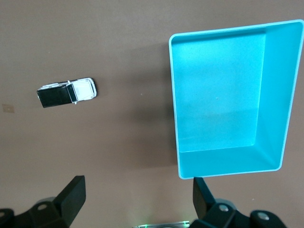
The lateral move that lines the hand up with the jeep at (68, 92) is 179 mm left.
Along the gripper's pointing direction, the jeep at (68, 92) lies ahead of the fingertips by 263 mm.
